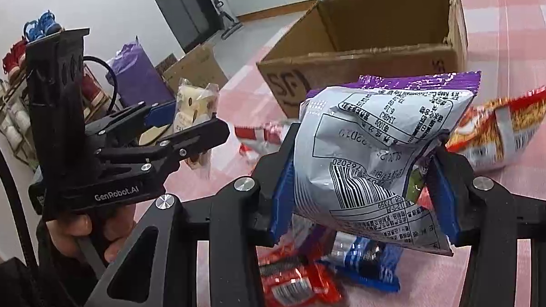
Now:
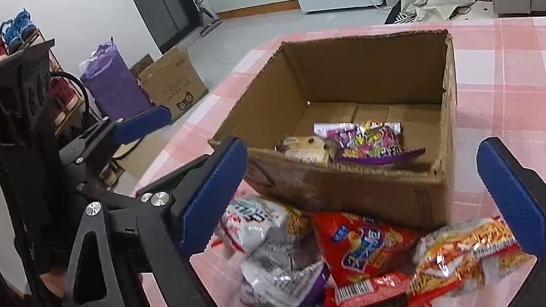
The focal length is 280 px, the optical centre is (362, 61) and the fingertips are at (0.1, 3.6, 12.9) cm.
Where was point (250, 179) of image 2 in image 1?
[289, 103]
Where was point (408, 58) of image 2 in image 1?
[422, 2]
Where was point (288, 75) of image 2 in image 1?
[322, 30]
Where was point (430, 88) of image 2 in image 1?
[442, 29]
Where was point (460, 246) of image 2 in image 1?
[476, 109]
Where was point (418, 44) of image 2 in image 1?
out of view
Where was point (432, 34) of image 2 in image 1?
out of view
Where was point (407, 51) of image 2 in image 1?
out of view
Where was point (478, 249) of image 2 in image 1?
[491, 108]
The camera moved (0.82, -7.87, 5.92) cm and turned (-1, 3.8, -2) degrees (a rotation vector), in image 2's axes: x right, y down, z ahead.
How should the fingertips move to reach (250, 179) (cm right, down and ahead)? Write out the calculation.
Same point in image 1: (289, 103)
Lens distortion: too large to triangulate
Depth by eye ≈ 25.1 cm
Right of the camera ≈ -11.5 cm
Down from the camera ≈ 12.1 cm
From the fingertips = (right, down, depth) - fingertips = (-11.5, 12.1, 25.1) - (0.1, 3.6, 12.9) = (-11.6, 8.5, 12.2) cm
Is that point where the fingertips would close? no
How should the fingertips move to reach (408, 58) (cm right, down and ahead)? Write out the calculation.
Same point in image 1: (422, 2)
Lens distortion: small
Corrected for the turn = (422, 2) rotated by (1, -3.8, 2) degrees = (405, -1)
Parallax in y = -1 - 58 = -59 px
Pixels from centre = -1 - 61 = -62 px
Depth = (focal length · move down - pixels from centre · move ahead) / parallax = (280 · (-7.87) - (-62) · 5.92) / (-59) = (-2203.6 - (-367.04)) / (-59) = -1836.56 / (-59) = 31.1 cm
Right of the camera = (x - centre x) · depth / focal length = (408 - 362) · 31.1 / 280 = 5.1 cm
Down from the camera = (y - centre y) · depth / focal length = (58 - 61) · 31.1 / 280 = -0.3 cm
From the fingertips = (right, down, depth) - fingertips = (5.1, -0.3, 31.1) - (0.1, 3.6, 12.9) = (5.0, -3.9, 18.2) cm
Is that point where the fingertips would close? no
